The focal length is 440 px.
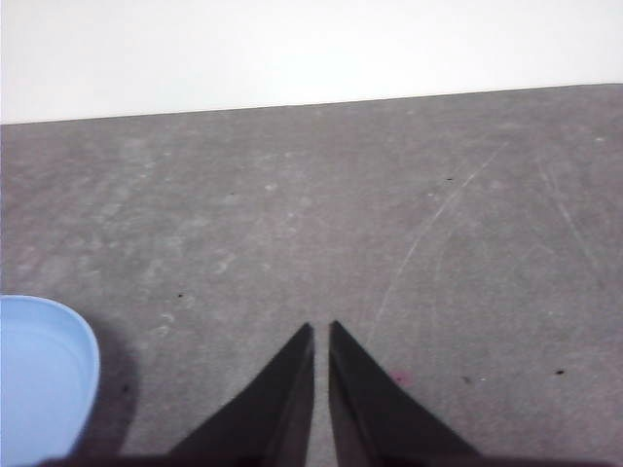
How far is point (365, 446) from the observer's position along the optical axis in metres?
0.07

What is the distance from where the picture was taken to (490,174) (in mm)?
456

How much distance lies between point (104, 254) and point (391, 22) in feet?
1.59

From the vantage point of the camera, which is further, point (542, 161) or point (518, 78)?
point (518, 78)

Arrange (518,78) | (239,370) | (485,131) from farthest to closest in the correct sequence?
(518,78) → (485,131) → (239,370)

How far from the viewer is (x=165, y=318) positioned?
304mm

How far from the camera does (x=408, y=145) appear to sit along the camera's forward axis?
21.04 inches

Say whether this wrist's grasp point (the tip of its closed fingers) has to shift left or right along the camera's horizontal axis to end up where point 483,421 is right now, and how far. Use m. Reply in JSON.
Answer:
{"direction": "right", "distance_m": 0.083}

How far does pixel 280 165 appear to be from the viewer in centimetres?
50.6

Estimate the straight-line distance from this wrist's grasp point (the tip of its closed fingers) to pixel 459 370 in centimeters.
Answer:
16.0

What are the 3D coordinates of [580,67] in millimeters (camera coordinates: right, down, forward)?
(387, -244, 653)

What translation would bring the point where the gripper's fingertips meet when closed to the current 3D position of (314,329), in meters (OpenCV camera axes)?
(-0.004, 0.034, 0.164)

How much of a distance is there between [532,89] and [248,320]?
2.024 feet

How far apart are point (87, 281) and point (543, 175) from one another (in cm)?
43.2

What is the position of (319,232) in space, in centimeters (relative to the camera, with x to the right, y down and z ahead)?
(0.0, 0.0, 38.5)

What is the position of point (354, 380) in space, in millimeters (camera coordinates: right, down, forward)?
(7, 30, 88)

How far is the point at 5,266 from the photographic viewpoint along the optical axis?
0.37m

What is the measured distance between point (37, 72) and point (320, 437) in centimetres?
68.3

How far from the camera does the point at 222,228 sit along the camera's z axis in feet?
1.31

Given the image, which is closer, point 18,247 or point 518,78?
point 18,247

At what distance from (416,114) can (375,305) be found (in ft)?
1.32

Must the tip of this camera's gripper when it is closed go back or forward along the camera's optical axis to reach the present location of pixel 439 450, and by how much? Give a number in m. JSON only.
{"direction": "back", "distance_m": 0.056}

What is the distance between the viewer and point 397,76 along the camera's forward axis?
2.156 feet

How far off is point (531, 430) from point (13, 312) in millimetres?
316

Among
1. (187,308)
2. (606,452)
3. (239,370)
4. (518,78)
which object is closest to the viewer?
(606,452)

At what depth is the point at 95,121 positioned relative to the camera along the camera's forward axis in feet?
2.24

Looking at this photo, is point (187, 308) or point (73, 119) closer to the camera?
point (187, 308)
